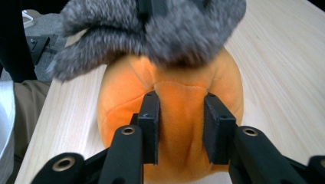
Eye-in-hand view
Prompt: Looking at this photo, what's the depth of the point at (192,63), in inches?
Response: 4.3 in

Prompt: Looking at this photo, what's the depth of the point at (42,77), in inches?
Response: 40.8 in

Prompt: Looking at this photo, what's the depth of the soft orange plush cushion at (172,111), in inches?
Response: 3.4 in

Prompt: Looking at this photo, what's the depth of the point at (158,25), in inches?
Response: 3.6 in

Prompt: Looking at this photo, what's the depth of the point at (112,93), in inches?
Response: 3.7 in

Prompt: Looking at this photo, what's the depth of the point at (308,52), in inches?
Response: 12.1 in

